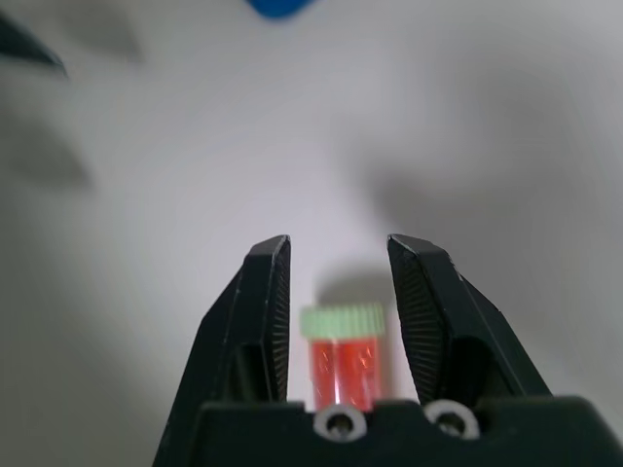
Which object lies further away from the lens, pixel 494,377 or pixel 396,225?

Pixel 396,225.

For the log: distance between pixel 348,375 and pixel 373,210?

6.8 centimeters.

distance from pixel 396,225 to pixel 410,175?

2.2 centimeters.

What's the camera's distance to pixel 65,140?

19.2 centimeters.

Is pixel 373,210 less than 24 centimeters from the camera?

Yes.

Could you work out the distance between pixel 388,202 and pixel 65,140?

16.3 centimeters.

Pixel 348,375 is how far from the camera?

14.4 centimeters.

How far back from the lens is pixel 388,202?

16.6 centimeters.

